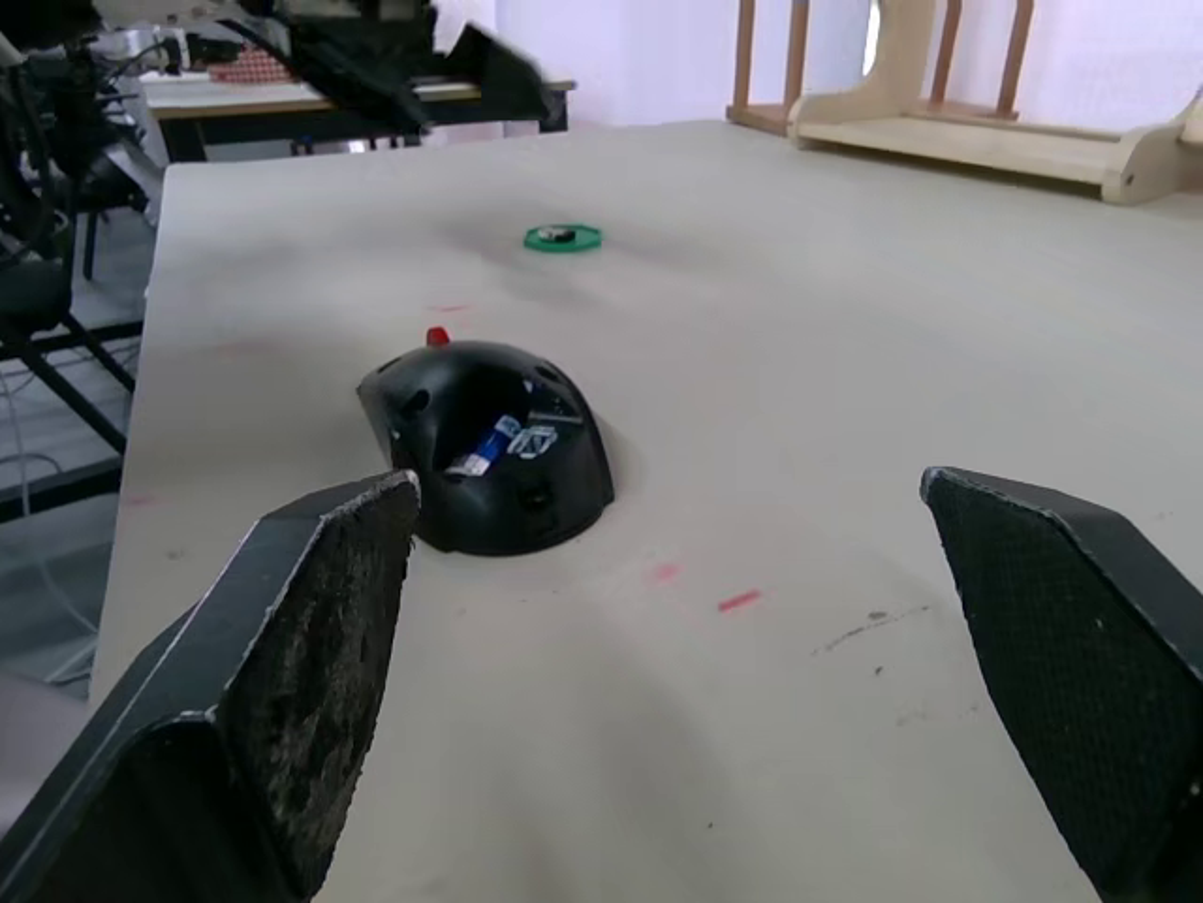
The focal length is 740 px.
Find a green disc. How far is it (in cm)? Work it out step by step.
Position in the image: (561, 236)
Endpoints: (525, 238), (602, 238)
Size in pixels = 602 - 525 = 77 px
True size ≈ 4.7 cm
Depth = focal length × true size / size in pixels = 740 × 4.7 / 77 = 45.2 cm
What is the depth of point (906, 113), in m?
0.770
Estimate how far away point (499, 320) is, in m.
0.343
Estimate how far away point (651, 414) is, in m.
0.262
